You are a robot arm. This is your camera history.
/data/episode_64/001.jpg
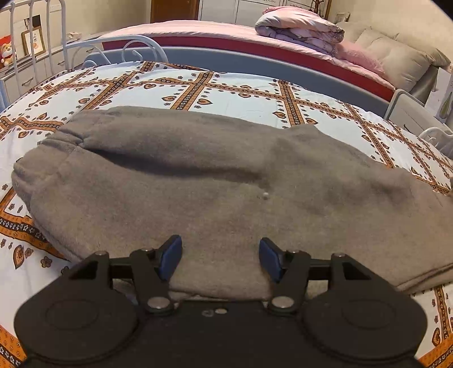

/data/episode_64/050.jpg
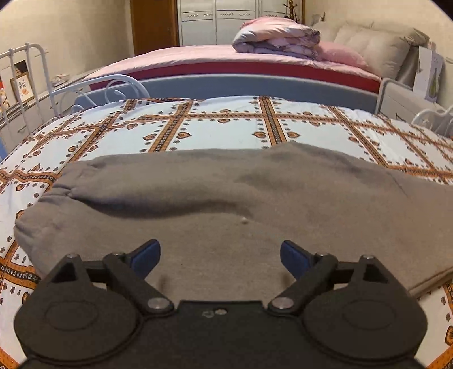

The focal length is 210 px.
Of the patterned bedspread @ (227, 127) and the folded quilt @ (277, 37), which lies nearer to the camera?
The patterned bedspread.
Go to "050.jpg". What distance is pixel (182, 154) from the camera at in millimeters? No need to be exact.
Roughly 272 millimetres.
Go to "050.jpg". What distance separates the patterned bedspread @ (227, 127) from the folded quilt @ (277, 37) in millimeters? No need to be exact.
Roughly 1019 millimetres.
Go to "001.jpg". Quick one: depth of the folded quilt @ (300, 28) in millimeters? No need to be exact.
Roughly 893 millimetres.
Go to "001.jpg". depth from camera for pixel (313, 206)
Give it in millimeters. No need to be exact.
Roughly 196 millimetres.
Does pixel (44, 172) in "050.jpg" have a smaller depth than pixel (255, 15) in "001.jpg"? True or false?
True.
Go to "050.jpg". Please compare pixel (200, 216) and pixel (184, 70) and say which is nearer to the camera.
Pixel (200, 216).
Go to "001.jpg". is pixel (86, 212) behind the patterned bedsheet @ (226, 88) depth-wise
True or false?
False.
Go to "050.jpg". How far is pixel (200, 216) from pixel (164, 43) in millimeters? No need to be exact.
Roughly 4288 millimetres.
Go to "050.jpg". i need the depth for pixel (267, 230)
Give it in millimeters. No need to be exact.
Roughly 195 millimetres.
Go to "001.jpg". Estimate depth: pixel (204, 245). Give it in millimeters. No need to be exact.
Roughly 155 millimetres.
